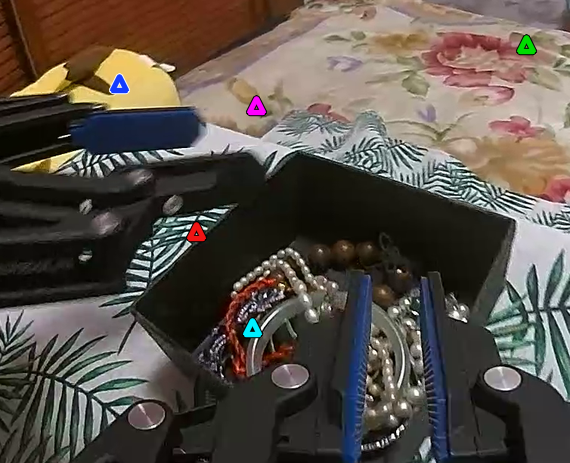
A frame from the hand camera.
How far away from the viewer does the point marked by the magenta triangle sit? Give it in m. 0.913 m
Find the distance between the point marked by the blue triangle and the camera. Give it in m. 0.688 m
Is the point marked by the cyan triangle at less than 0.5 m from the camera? Yes
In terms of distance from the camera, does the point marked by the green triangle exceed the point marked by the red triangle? Yes
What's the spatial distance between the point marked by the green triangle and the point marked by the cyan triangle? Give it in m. 1.106 m
